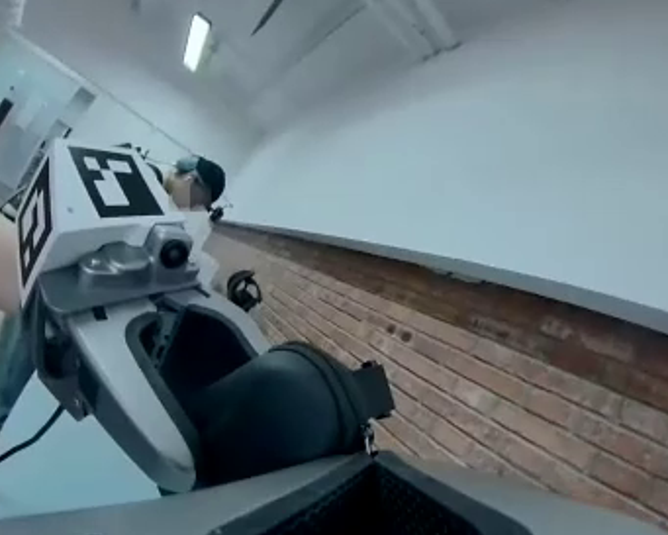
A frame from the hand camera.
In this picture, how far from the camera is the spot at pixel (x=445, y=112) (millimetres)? 1164 millimetres
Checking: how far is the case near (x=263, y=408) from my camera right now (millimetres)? 101 millimetres
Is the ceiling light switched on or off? The ceiling light is switched on.
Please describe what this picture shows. The picture shows a tilted indoor view of a gripper device bearing black-and-white square markers and a small camera, beside a dark rounded object, with a person in a dark cap, a brick wall with a white upper section and a ceiling light in the background.
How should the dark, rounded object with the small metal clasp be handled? It should be grasped firmly around its rounded body, taking care not to pull on the small metal clasp.
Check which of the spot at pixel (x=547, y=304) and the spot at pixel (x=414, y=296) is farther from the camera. the spot at pixel (x=414, y=296)
